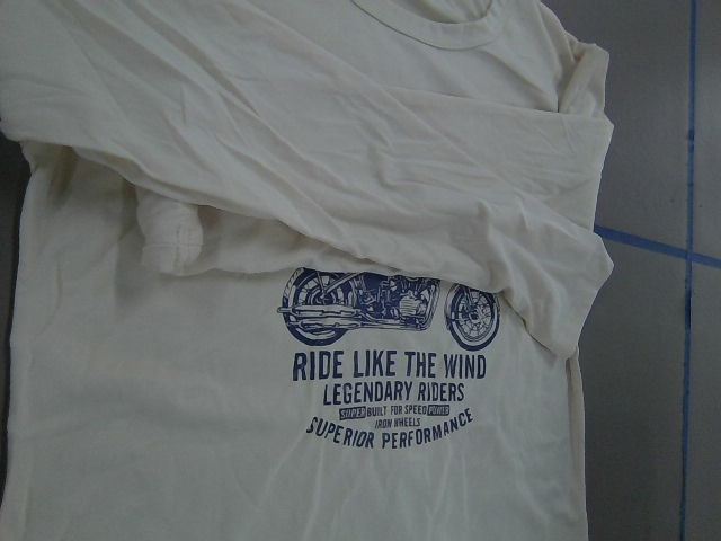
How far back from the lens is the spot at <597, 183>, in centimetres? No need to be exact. Its depth is about 44 centimetres.
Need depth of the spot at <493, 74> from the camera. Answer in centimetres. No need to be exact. Estimated at 40 centimetres.
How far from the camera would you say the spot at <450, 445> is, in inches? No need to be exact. Its depth is about 14 inches.
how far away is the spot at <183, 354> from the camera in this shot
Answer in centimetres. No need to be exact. Roughly 27 centimetres.
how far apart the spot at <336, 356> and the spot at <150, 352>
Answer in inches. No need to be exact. ~4 inches
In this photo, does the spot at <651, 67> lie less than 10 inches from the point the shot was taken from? No.
